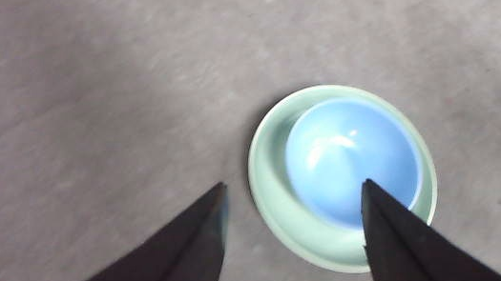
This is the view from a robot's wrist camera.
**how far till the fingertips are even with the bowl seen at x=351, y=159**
About 315 mm.

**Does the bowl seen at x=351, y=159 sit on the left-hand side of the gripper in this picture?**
No.

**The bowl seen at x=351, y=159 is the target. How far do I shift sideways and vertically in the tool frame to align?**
60 mm right, 168 mm down.

